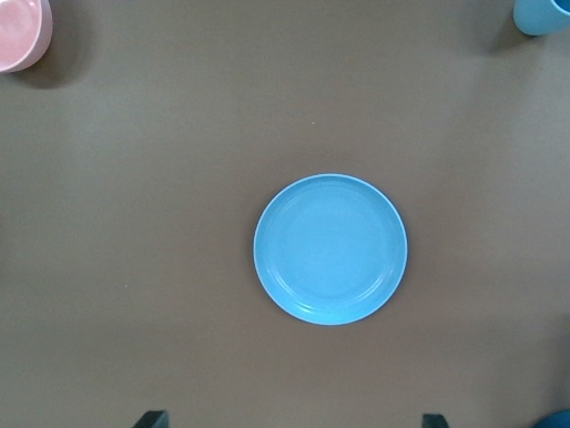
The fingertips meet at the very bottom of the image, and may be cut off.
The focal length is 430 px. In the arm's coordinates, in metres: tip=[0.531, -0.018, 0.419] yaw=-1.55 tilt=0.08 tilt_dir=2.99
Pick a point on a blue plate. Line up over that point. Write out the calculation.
Blue plate: pixel (331, 235)
Where the gripper would land: (320, 250)
Gap right in the picture: about 0.014 m
Gap up in the picture: about 0.021 m
Picture right, in the arm's axes = (cos(yaw), sin(yaw)) = (cos(-1.55), sin(-1.55)) = (0.021, -1.000)
Picture up, in the arm's axes = (-sin(yaw), cos(yaw)) = (1.000, 0.021)
Move = gap right * picture right + gap up * picture up = 0.014 * (0.021, -1.000) + 0.021 * (1.000, 0.021) = (0.021, -0.014) m
Goal = tip + move = (0.531, -0.018) + (0.021, -0.014) = (0.552, -0.032) m
Distance to move = sqrt(0.021^2 + (-0.014)^2) = 0.025 m
Lined up before the move (within 0.02 m)? 0.025 >= 0.02, so no
